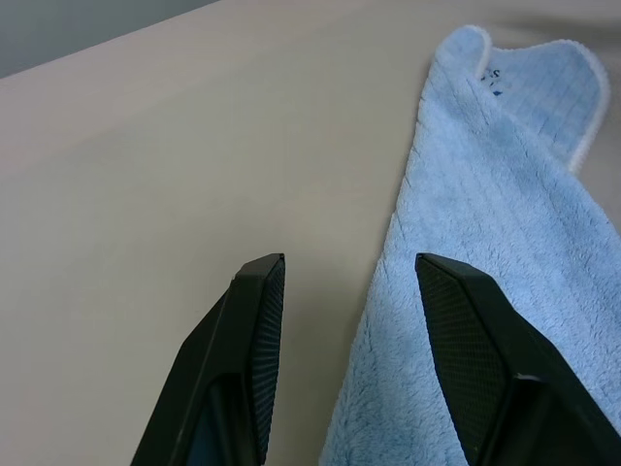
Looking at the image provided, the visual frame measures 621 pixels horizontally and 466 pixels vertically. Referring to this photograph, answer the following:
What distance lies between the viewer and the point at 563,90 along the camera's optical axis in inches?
9.80

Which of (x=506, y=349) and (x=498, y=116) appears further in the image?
(x=498, y=116)

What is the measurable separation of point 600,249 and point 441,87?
13.7cm

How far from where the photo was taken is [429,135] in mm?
222

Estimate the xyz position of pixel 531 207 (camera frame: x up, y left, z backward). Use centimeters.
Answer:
(1.4, -10.9, -18.7)

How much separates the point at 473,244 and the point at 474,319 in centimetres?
11.7

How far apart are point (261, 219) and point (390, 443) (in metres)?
0.12

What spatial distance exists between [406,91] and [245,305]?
0.24m

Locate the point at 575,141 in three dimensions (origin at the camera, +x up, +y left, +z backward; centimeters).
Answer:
(5.5, -15.7, -22.4)

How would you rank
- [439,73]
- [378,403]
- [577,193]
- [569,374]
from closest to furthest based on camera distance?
[569,374] < [378,403] < [577,193] < [439,73]

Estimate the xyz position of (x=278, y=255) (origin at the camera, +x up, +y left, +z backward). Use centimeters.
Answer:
(-0.6, 0.8, -10.2)

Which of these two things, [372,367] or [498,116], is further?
[498,116]

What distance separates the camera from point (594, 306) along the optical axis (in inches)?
6.08

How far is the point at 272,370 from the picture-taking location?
0.08 m

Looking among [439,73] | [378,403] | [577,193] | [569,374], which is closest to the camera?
[569,374]

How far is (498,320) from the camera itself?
2.61 inches

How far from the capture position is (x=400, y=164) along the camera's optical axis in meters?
0.22

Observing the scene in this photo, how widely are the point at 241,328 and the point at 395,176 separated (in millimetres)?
168

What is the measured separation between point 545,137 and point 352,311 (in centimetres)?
16.9

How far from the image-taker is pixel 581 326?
0.15m

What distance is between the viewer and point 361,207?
20.0 centimetres

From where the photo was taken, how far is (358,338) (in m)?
0.14
